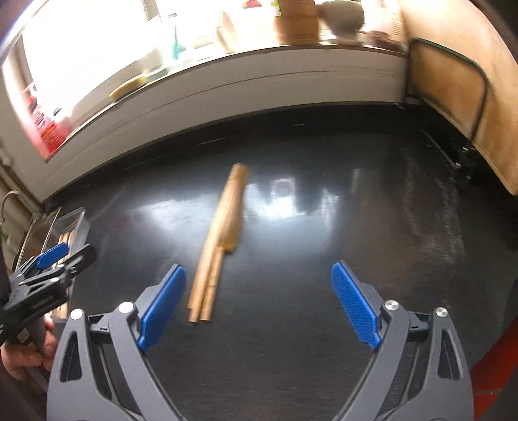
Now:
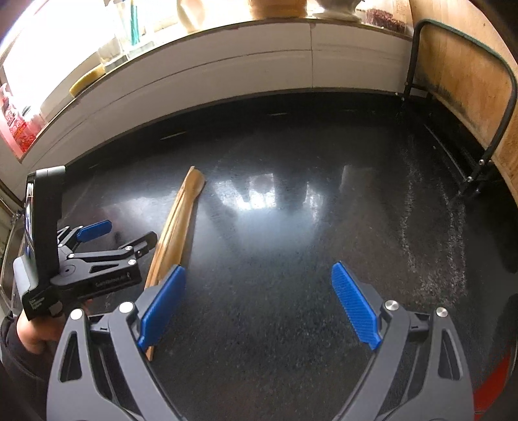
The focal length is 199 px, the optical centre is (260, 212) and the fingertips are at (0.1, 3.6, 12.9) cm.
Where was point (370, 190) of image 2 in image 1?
[378, 191]
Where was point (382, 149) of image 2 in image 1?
[386, 153]
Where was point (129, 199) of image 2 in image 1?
[157, 202]
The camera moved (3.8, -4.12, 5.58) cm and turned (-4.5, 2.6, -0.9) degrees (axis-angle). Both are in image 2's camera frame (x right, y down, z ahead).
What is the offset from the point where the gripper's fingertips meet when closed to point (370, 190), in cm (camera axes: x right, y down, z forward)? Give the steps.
Same point in image 1: (378, 191)
Lens distortion: too large to triangulate
Depth ≈ 21.5 cm
Right of the camera ≈ 13.4 cm
Down from the camera ≈ -2.7 cm
From the fingertips = (right, down, depth) − fingertips = (13.4, -2.7, 21.5) − (0.1, 3.6, 12.9) = (13.3, -6.3, 8.6) cm
If I closed now, would that point be between the fingertips? no
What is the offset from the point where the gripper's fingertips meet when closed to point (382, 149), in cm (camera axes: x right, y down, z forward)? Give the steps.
Same point in image 1: (386, 153)
Lens distortion: too large to triangulate
Depth ≈ 25.0 cm
Right of the camera ≈ 18.6 cm
Down from the camera ≈ -9.6 cm
From the fingertips = (right, down, depth) − fingertips = (18.6, -9.6, 25.0) − (0.1, 3.6, 12.9) = (18.5, -13.2, 12.1) cm
If I closed now, would that point be between the fingertips? no
